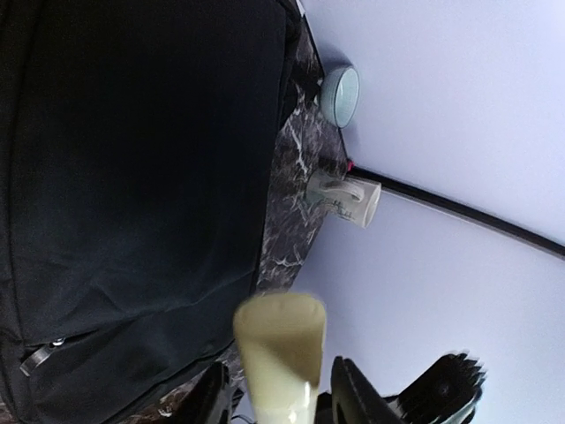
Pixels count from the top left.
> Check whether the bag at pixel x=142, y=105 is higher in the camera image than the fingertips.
yes
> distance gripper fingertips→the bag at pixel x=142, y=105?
approx. 5.7 in
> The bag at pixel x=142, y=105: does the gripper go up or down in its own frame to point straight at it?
up
